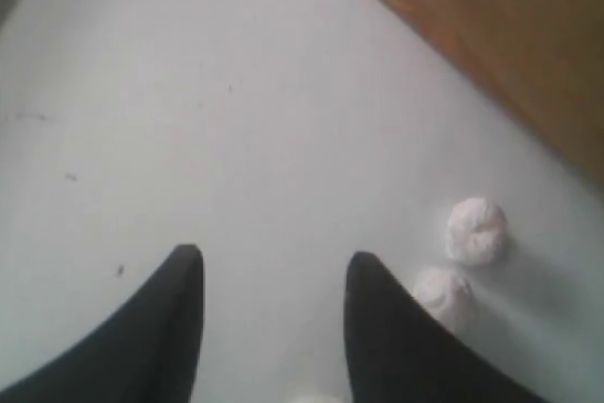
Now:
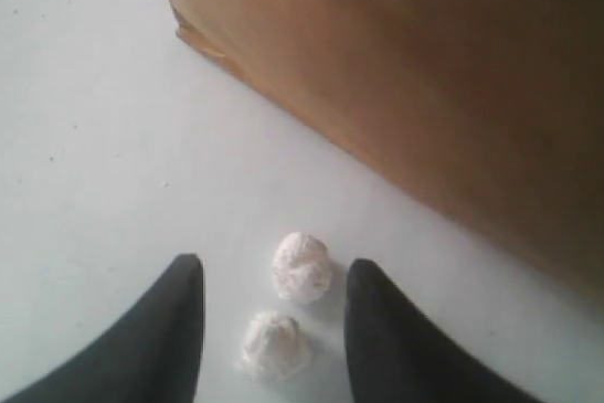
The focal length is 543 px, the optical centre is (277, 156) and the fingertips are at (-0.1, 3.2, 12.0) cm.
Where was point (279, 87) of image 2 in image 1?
[471, 48]
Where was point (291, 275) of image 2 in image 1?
[472, 239]
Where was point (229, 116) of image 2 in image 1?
[407, 72]
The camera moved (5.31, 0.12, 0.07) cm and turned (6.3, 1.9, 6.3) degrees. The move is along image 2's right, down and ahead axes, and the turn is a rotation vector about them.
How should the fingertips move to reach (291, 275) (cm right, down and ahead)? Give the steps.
Match in image 1: (472, 239)
Lens distortion: small
Without the rotation = (472, 239) rotated by (-6.3, -1.9, -6.3) degrees = (467, 279)
Parallax in x = 467 − 291 = 176 px
Pixels from centre = 467 − 277 = 190 px
Depth = (focal length × move right − pixels from centre × move ahead) ÷ parallax = (543 × 5.31 − 190 × 0.07) ÷ 176 = (2883.33 − 13.3) ÷ 176 = 2870.03 ÷ 176 = 16.3 cm
Right of the camera = (x − centre x) × depth ÷ focal length = (291 − 277) × 16.3 ÷ 543 = 0.4 cm
Down from the camera = (y − centre y) × depth ÷ focal length = (275 − 156) × 16.3 ÷ 543 = 3.6 cm
From the fingertips = (right, down, depth) − fingertips = (0.4, 3.6, 16.3) − (-0.1, 3.2, 12.0) = (0.5, 0.4, 4.3) cm
If I closed now, would that point be between the fingertips? no
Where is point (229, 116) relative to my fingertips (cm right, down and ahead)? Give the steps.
Match in image 1: (407, 72)
Lens distortion: small
Without the rotation = (407, 72) rotated by (-6.3, -1.9, -6.3) degrees = (380, 120)
Parallax in x = 380 − 229 = 151 px
Pixels from centre = 380 − 277 = 103 px
Depth = (focal length × move right − pixels from centre × move ahead) ÷ parallax = (543 × 5.31 − 103 × 0.07) ÷ 151 = (2883.33 − 7.21) ÷ 151 = 2876.12 ÷ 151 = 19.0 cm
Right of the camera = (x − centre x) × depth ÷ focal length = (229 − 277) × 19.0 ÷ 543 = -1.7 cm
Down from the camera = (y − centre y) × depth ÷ focal length = (116 − 156) × 19.0 ÷ 543 = -1.4 cm
From the fingertips = (right, down, depth) − fingertips = (-1.7, -1.4, 19.0) − (-0.1, 3.2, 12.0) = (-1.6, -4.6, 7.0) cm
If I closed now, would that point be between the fingertips? no
